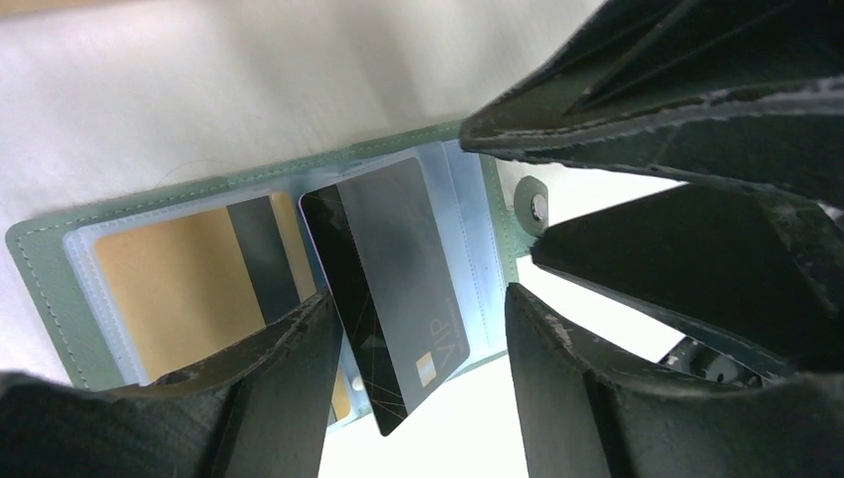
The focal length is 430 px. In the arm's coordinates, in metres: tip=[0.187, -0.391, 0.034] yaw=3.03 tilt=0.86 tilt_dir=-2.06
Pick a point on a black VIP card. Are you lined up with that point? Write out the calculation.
Black VIP card: pixel (393, 270)
Where the gripper would land if lowered vertically: (418, 291)
Gap right in the image ~ -0.009 m
Gap up in the image ~ 0.008 m
Image right, in the arm's axes = (cos(yaw), sin(yaw)) = (cos(3.03), sin(3.03)) = (-0.994, 0.111)
Image up, in the arm's axes = (-sin(yaw), cos(yaw)) = (-0.111, -0.994)
Move = gap right * image right + gap up * image up = -0.009 * (-0.994, 0.111) + 0.008 * (-0.111, -0.994) = (0.008, -0.009) m
New position = tip + move = (0.187, -0.391) + (0.008, -0.009) = (0.195, -0.400) m
Length of the move = sqrt(0.008**2 + (-0.009)**2) = 0.012 m
Lined up (within 0.02 m)? 0.012 < 0.02, so yes
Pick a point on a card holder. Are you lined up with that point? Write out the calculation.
Card holder: pixel (44, 250)
Where the gripper would land if lowered vertically: (418, 291)
Gap right in the image ~ -0.111 m
Gap up in the image ~ 0.019 m
Image right, in the arm's axes = (cos(yaw), sin(yaw)) = (cos(3.03), sin(3.03)) = (-0.994, 0.111)
Image up, in the arm's axes = (-sin(yaw), cos(yaw)) = (-0.111, -0.994)
Move = gap right * image right + gap up * image up = -0.111 * (-0.994, 0.111) + 0.019 * (-0.111, -0.994) = (0.108, -0.031) m
New position = tip + move = (0.187, -0.391) + (0.108, -0.031) = (0.295, -0.422) m
Length of the move = sqrt(0.108**2 + (-0.031)**2) = 0.112 m
Lined up (within 0.02 m)? 0.112 >= 0.02, so no
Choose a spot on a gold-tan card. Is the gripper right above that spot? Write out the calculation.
Gold-tan card: pixel (180, 289)
Where the gripper would land if lowered vertically: (418, 291)
Gap right in the image ~ -0.076 m
Gap up in the image ~ 0.004 m
Image right, in the arm's axes = (cos(yaw), sin(yaw)) = (cos(3.03), sin(3.03)) = (-0.994, 0.111)
Image up, in the arm's axes = (-sin(yaw), cos(yaw)) = (-0.111, -0.994)
Move = gap right * image right + gap up * image up = -0.076 * (-0.994, 0.111) + 0.004 * (-0.111, -0.994) = (0.075, -0.012) m
New position = tip + move = (0.187, -0.391) + (0.075, -0.012) = (0.262, -0.403) m
Length of the move = sqrt(0.075**2 + (-0.012)**2) = 0.076 m
Lined up (within 0.02 m)? 0.076 >= 0.02, so no
